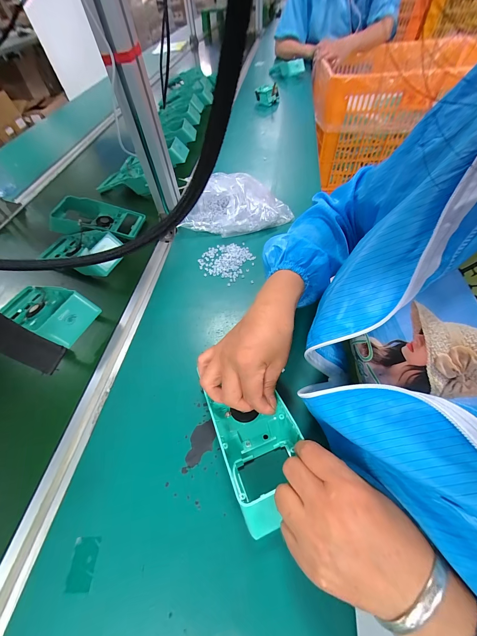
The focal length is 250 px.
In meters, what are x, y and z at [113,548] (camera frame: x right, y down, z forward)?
(-0.124, 0.228, 0.244)

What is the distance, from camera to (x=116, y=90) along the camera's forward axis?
0.339 meters

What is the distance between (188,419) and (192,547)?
4.76 inches

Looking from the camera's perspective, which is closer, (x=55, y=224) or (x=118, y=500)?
(x=118, y=500)

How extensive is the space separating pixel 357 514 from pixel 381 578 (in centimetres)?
3.6

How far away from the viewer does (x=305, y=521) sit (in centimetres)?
17.8

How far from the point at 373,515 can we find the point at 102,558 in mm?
256

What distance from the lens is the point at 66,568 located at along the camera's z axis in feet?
0.774

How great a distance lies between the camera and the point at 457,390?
188 millimetres

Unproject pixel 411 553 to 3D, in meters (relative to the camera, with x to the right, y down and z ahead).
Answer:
(0.114, 0.155, 0.162)

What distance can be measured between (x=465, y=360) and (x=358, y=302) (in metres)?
0.088

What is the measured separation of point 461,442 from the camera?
160 millimetres

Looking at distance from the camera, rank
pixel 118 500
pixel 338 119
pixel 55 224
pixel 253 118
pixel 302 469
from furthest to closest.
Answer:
pixel 338 119, pixel 253 118, pixel 55 224, pixel 118 500, pixel 302 469

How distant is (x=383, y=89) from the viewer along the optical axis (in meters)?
0.916

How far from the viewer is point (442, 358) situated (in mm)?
201

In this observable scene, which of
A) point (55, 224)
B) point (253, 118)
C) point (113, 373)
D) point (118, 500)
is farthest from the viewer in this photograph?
point (253, 118)

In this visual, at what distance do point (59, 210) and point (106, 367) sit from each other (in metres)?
0.425

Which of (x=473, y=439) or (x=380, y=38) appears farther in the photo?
(x=380, y=38)

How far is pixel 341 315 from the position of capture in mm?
237

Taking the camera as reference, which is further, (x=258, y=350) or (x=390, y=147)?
(x=390, y=147)

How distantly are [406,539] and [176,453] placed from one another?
222 millimetres

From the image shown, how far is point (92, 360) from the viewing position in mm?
370

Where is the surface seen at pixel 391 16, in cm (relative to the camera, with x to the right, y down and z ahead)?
(64.1, -126.1, 103.1)
